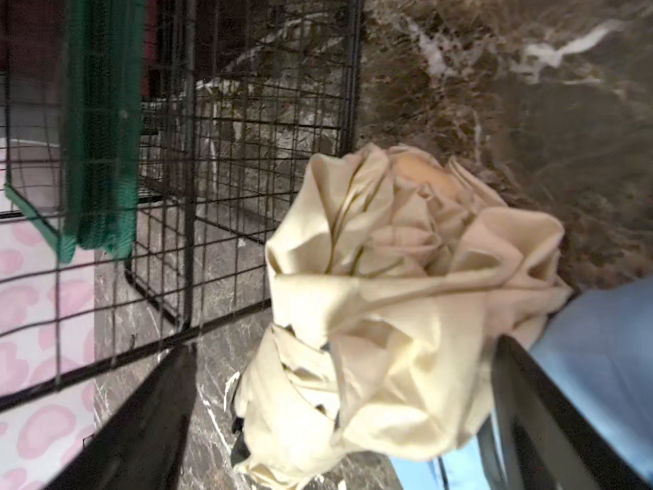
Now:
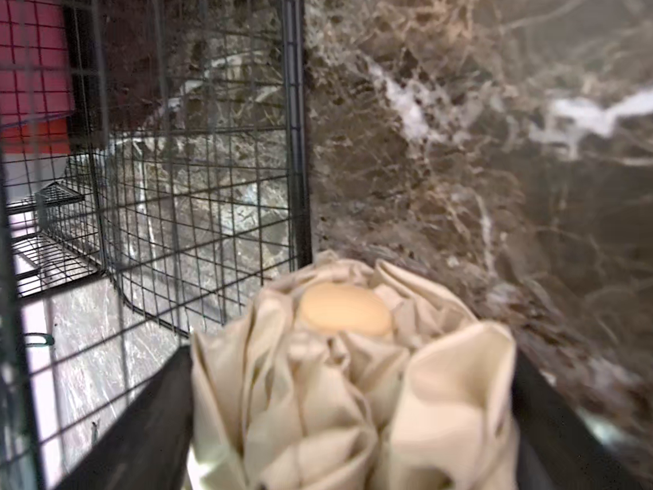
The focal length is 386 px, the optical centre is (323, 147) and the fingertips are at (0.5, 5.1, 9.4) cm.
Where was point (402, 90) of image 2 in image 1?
[430, 41]
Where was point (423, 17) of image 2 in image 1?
out of view
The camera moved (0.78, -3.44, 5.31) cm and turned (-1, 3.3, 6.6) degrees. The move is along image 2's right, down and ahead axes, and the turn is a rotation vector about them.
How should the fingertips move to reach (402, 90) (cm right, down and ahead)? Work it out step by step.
Same point in image 1: (430, 41)
Lens distortion: small
With the camera's turn undone = (430, 41) rotated by (1, -3.3, -6.6) degrees = (394, 25)
Disparity in y = 25 − 90 = -65 px
Pixels from centre = 25 − 147 = -122 px
Depth = (focal length × move down − pixels from centre × move ahead) ÷ disparity = (386 × (-3.44) − (-122) × 5.31) ÷ (-65) = (-1327.84 − (-647.82)) ÷ (-65) = -680.02 ÷ (-65) = 10.5 cm
Right of the camera ≈ 2.2 cm
Down from the camera ≈ -1.4 cm
Offset = (right, down, depth) − fingertips = (2.2, -1.4, 10.5) − (0.5, 5.1, 9.4) = (1.7, -6.5, 1.1) cm
Between the fingers? no
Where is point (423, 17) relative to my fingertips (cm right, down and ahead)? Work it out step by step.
Same point in image 1: out of view, so can't triangulate
Depth ≈ 10.7 cm
Right of the camera ≈ 2.8 cm
Down from the camera ≈ -3.4 cm
Offset = (right, down, depth) − fingertips = (2.8, -3.4, 10.7) − (0.5, 5.1, 9.4) = (2.3, -8.5, 1.3) cm
Between the fingers? no
